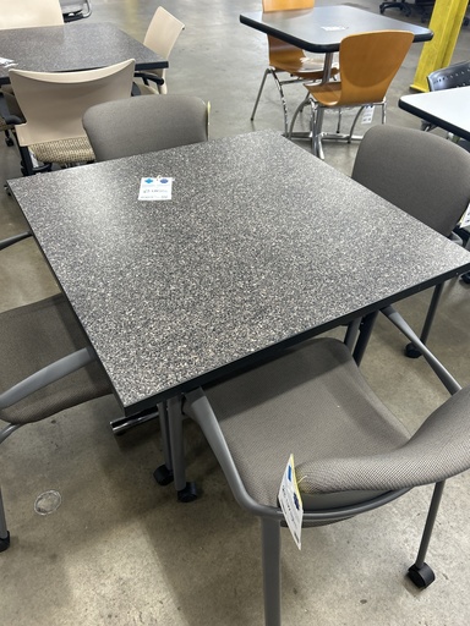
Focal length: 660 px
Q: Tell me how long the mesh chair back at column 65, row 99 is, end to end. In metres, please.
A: 0.49 m.
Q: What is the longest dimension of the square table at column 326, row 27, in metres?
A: 1.00 m.
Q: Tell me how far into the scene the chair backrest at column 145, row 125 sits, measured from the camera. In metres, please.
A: 2.29 m.
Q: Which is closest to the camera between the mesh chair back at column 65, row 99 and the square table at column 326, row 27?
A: The mesh chair back.
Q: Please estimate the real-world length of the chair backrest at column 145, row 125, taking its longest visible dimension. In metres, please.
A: 0.42 m.
